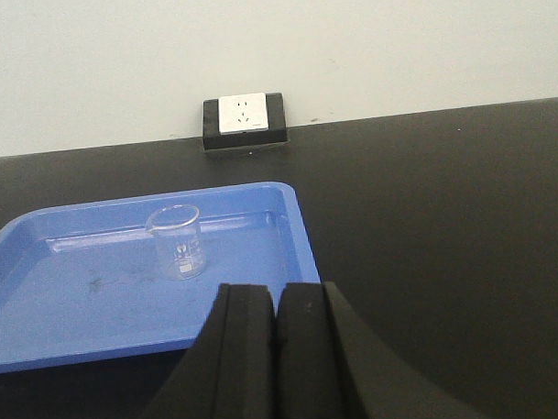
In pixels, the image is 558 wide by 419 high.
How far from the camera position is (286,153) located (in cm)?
73.2

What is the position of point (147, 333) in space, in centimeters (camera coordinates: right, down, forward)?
(-9.6, 9.1, 33.7)

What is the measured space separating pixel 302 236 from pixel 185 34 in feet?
1.675

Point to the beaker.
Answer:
(177, 242)

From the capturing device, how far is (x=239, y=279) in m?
0.435

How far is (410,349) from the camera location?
13.36 inches

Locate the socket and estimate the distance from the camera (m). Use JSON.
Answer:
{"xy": [245, 116], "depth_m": 0.798}

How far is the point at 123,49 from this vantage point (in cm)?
79.4

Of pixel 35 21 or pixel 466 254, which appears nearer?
pixel 466 254

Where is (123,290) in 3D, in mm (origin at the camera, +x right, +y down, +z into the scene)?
(-147, 76, 434)

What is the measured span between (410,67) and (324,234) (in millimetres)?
477

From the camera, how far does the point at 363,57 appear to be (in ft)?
2.677

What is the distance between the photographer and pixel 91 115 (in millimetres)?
844

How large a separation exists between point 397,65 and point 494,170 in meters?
0.316

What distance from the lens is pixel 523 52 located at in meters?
0.822

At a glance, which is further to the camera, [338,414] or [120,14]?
[120,14]

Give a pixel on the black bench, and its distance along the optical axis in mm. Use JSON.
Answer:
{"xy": [441, 221], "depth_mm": 497}

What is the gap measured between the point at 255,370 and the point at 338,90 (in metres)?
0.807

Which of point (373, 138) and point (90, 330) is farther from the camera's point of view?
point (373, 138)

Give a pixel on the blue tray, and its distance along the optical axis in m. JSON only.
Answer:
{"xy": [75, 303], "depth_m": 0.424}

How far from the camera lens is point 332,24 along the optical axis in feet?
2.583
